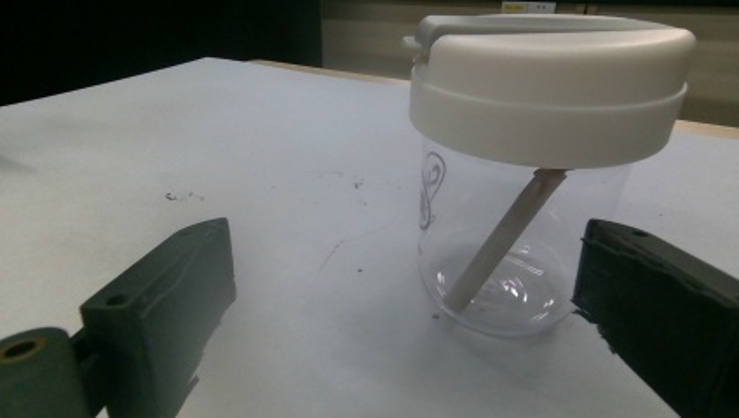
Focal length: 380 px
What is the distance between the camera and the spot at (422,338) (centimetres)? It's about 16.9cm away.
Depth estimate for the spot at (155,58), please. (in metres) Its depth is about 0.964m.
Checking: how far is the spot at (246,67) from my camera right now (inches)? Depth: 24.2in.
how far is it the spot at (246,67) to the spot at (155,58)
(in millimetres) They're about 515mm apart.
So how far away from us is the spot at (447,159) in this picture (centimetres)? The camera is 13.6cm from the spot at (447,159).
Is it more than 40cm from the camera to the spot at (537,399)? No.
